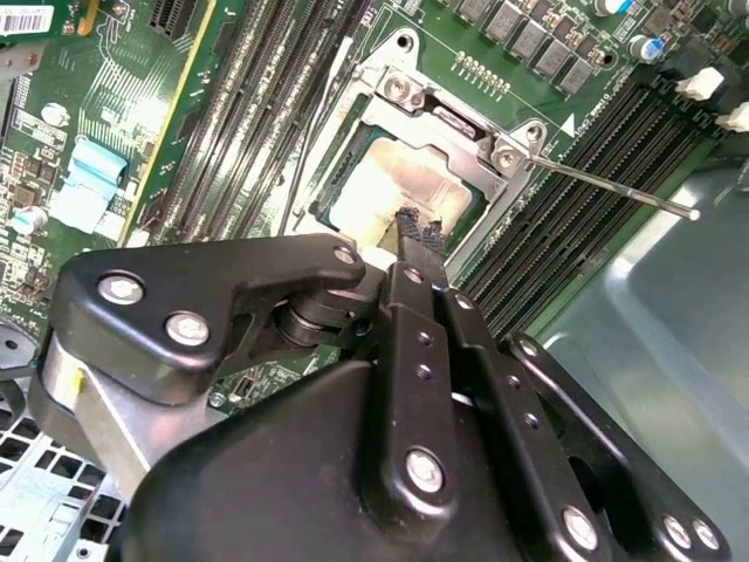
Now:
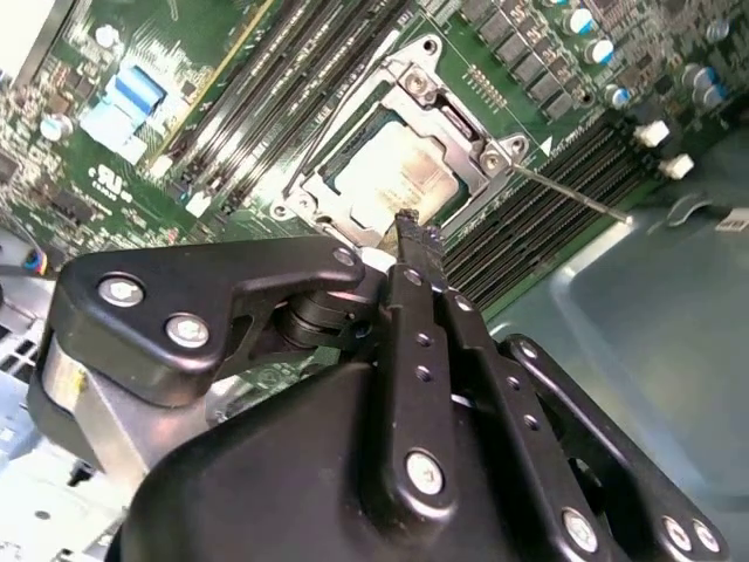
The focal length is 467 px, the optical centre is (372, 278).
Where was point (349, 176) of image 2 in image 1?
[342, 207]
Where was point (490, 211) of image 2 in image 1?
[516, 213]
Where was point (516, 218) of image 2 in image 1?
[548, 215]
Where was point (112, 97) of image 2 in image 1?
[76, 177]
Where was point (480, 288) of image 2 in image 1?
[523, 299]
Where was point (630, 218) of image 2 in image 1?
[689, 188]
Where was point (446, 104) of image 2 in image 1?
[438, 105]
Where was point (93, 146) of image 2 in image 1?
[71, 231]
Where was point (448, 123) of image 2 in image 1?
[445, 126]
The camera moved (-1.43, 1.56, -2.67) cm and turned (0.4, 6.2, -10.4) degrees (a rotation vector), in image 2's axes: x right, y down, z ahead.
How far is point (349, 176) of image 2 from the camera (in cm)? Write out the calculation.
Same point in image 1: (342, 207)
Lens distortion: small
Without the rotation = (342, 207) rotated by (-0.4, -6.2, 10.4) degrees = (304, 201)
Disparity in x = 304 - 349 = -45 px
Pixels from centre = 304 - 372 = -68 px
Depth = (focal length * move right - pixels from centre * move ahead) / disparity = (467 * (-1.43) - (-68) * (-2.67)) / (-45) = (-667.81 - 181.56) / (-45) = -849.37 / (-45) = 18.9 cm
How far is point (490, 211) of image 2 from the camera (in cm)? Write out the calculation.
Same point in image 1: (516, 213)
Lens distortion: small
Without the rotation = (516, 213) rotated by (-0.4, -6.2, 10.4) degrees = (471, 240)
Disparity in y = 240 - 211 = 29 px
Pixels from centre = 240 - 278 = -38 px
Depth = (focal length * move down - pixels from centre * move ahead) / disparity = (467 * 1.56 - (-38) * (-2.67)) / 29 = (728.52 - 101.46) / 29 = 627.06 / 29 = 21.6 cm
